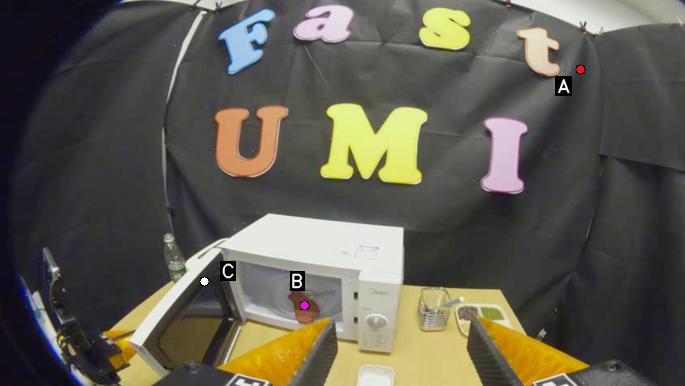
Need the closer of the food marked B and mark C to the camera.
mark C
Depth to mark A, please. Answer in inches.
approximately 25 inches
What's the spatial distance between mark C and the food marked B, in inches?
approximately 11 inches
